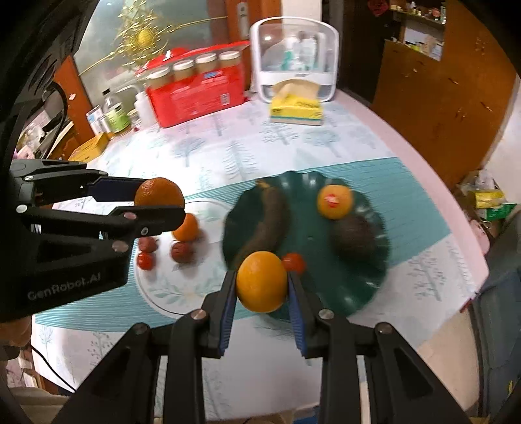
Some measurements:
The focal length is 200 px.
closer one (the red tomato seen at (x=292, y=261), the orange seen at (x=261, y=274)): the orange
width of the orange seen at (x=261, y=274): 2.9 centimeters
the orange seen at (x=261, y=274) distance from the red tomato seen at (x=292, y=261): 13.4 centimeters
